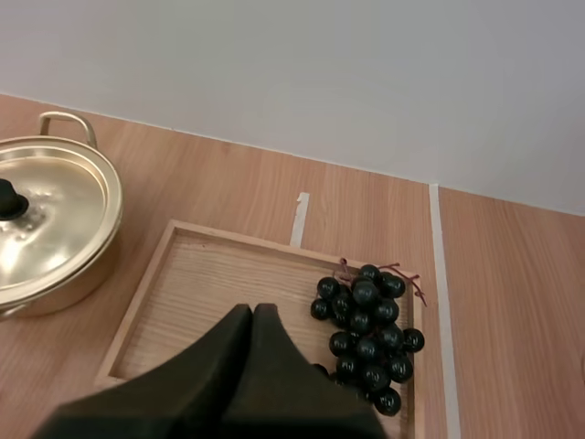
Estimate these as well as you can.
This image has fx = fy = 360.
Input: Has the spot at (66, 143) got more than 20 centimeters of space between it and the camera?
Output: Yes.
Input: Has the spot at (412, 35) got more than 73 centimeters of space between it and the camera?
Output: No.
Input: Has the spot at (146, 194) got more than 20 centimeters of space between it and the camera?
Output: Yes.
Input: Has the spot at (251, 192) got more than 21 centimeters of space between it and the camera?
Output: Yes.
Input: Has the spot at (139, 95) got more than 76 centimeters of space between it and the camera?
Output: No.
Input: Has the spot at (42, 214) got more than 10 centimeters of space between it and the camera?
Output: Yes.
